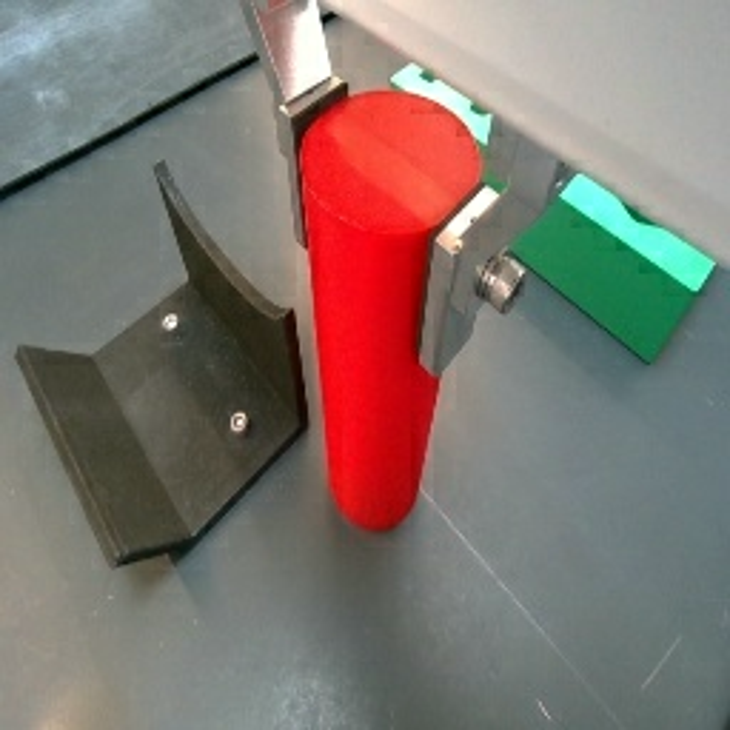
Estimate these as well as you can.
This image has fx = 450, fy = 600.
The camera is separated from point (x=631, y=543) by 223 millimetres.
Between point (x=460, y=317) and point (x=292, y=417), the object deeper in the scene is point (x=292, y=417).
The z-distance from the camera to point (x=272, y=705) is 192 millimetres.
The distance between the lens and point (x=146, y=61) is 392 millimetres.
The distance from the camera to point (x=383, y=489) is 199 millimetres.
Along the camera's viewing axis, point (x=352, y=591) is 213 millimetres out.
